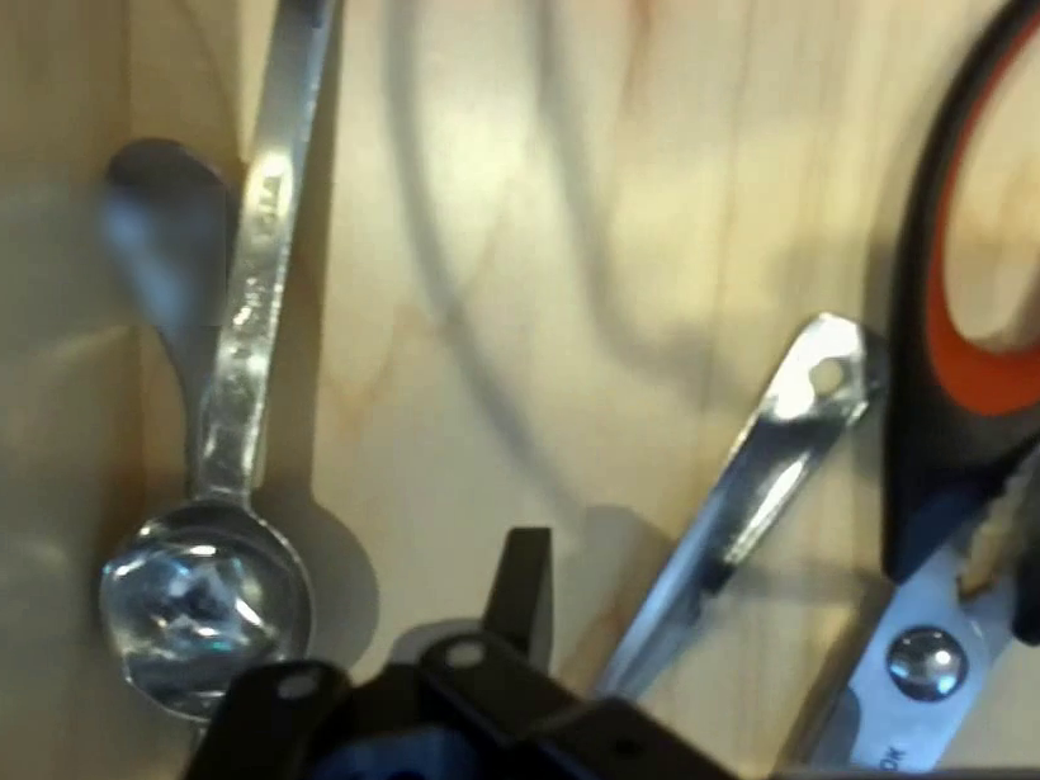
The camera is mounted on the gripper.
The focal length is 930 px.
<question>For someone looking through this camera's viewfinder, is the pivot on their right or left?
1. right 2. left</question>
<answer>1</answer>
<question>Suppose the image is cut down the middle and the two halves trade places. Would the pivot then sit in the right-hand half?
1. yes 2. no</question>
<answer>2</answer>
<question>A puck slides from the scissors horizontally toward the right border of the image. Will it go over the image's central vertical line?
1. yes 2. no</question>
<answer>2</answer>
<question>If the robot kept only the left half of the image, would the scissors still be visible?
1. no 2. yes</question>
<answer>1</answer>
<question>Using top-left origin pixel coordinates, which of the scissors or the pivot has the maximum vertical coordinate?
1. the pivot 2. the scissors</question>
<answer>1</answer>
